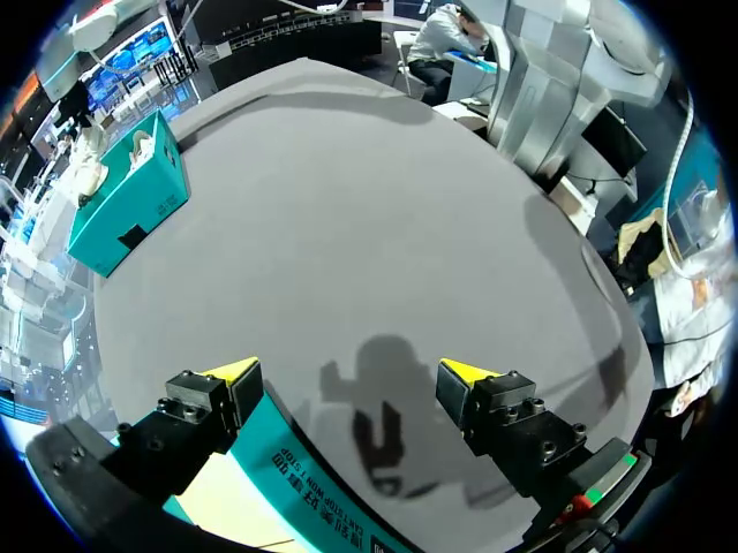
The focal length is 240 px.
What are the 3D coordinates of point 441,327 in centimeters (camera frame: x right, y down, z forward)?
(10.1, 6.6, 29.5)

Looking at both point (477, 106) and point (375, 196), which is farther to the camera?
point (477, 106)

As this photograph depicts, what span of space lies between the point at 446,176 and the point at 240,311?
404 millimetres

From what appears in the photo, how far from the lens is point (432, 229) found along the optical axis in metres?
0.35

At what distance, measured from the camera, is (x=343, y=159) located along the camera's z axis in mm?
415

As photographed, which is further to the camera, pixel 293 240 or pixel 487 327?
pixel 293 240

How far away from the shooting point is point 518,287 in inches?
12.25

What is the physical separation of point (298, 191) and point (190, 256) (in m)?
0.22

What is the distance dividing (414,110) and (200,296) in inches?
23.86

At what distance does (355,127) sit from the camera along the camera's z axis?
1.505ft

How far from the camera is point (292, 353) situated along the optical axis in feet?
0.94

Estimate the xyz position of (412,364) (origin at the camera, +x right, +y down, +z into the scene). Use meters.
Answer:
(0.062, 0.108, 0.279)

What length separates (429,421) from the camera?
250 mm

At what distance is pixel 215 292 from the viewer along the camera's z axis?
0.32m

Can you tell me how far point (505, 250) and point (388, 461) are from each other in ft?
1.13

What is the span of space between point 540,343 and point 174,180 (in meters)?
0.69

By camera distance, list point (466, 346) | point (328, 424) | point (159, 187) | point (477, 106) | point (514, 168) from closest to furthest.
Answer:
point (328, 424) < point (466, 346) < point (159, 187) < point (514, 168) < point (477, 106)

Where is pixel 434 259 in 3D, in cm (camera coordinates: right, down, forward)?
(10.2, -2.3, 33.2)

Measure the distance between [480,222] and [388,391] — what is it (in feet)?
0.95

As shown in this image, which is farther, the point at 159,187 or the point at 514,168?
the point at 514,168

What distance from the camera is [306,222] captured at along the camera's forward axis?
0.36m

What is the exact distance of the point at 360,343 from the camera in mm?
290

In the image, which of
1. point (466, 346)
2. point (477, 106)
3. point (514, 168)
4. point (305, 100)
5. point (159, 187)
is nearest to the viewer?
point (466, 346)
